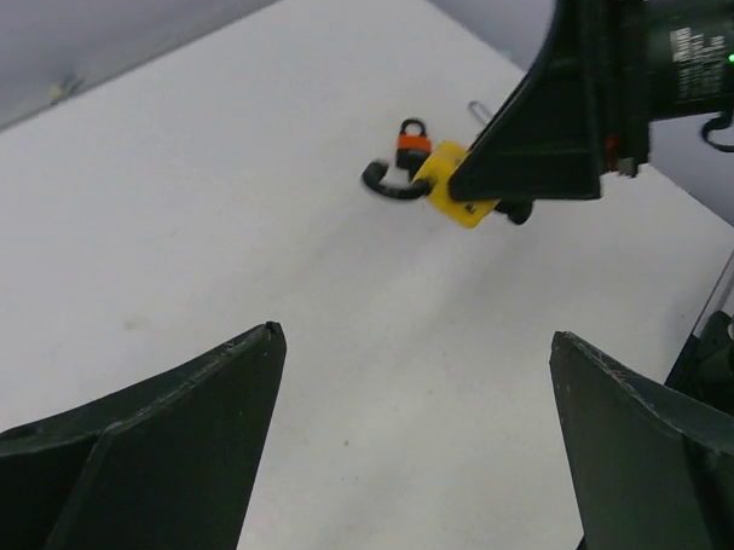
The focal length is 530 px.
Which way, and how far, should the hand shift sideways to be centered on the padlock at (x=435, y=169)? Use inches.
Laterally, the padlock at (x=435, y=169) lies away from the gripper tips by 0.2 inches right.
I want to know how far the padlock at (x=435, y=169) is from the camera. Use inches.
In camera coordinates, the padlock at (x=435, y=169) has a depth of 11.2 inches.
